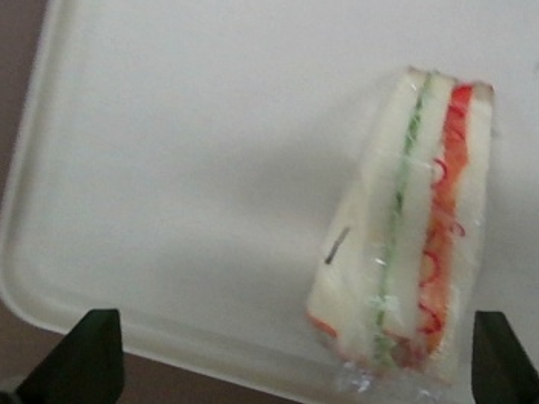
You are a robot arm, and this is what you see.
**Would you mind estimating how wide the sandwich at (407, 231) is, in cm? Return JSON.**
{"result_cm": 6.4}

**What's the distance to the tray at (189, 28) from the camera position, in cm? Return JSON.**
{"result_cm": 29.7}

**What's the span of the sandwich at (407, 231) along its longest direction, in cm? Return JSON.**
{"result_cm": 13.9}

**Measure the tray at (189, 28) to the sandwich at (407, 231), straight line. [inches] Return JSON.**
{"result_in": 5.8}

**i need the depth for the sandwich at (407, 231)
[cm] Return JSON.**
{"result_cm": 24.9}

